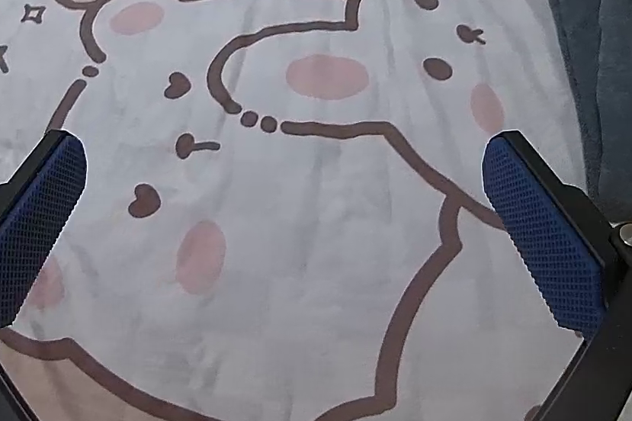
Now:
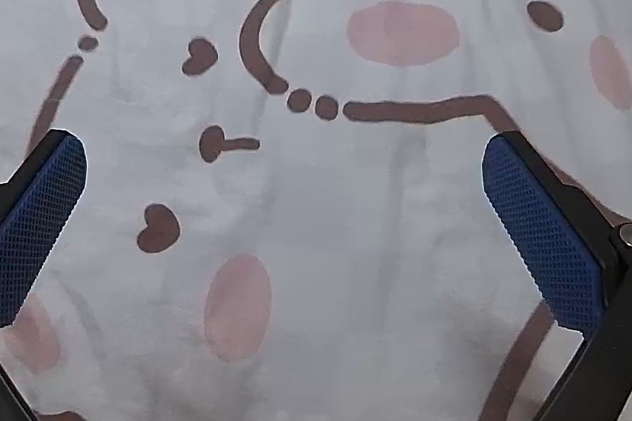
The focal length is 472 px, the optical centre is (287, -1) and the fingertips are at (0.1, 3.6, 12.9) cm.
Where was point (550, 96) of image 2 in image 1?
[435, 124]
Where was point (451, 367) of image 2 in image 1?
[350, 301]
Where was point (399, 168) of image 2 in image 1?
[318, 168]
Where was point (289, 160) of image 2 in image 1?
[240, 158]
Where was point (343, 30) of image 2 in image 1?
[283, 73]
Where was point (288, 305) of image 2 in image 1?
[236, 256]
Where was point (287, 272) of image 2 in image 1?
[237, 233]
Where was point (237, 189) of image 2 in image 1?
[202, 177]
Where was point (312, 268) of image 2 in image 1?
[255, 231]
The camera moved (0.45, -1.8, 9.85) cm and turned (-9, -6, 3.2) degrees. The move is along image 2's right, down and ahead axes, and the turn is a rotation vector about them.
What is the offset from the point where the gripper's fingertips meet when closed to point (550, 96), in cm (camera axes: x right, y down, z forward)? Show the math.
In image 1: (435, 124)
Lens distortion: too large to triangulate
Depth by eye ≈ 21.6 cm
Right of the camera ≈ 13.8 cm
Down from the camera ≈ 5.1 cm
From the fingertips = (right, down, depth) - fingertips = (13.8, 5.1, 21.6) - (0.1, 3.6, 12.9) = (13.7, 1.5, 8.7) cm
Is that point where the fingertips would close? no
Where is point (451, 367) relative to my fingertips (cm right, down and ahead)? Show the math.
In image 1: (350, 301)
Lens distortion: too large to triangulate
Depth by eye ≈ 13.9 cm
Right of the camera ≈ 6.7 cm
Down from the camera ≈ 14.9 cm
From the fingertips = (right, down, depth) - fingertips = (6.7, 14.9, 13.9) - (0.1, 3.6, 12.9) = (6.6, 11.3, 1.0) cm
Is that point where the fingertips would close? no
